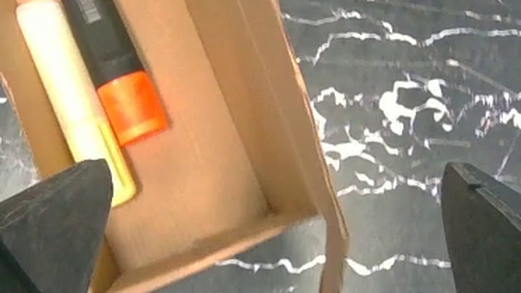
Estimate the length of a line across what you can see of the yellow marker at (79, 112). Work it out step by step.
Physical size ≈ 11.5 cm
Edges: (33, 1), (118, 203)
Apparent size = sqrt((118 - 33)^2 + (203 - 1)^2) = 219 px
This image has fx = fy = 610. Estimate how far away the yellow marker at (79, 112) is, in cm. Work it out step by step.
Distance from the camera = focal length * physical size / apparent size = 610 * 11.5 / 219 = 32.0 cm
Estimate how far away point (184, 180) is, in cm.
33.5
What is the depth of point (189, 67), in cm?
34.4
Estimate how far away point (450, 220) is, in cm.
14.1
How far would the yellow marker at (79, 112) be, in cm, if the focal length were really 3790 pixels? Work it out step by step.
Distance from the camera = focal length * physical size / apparent size = 3790 * 11.5 / 219 = 199.0 cm
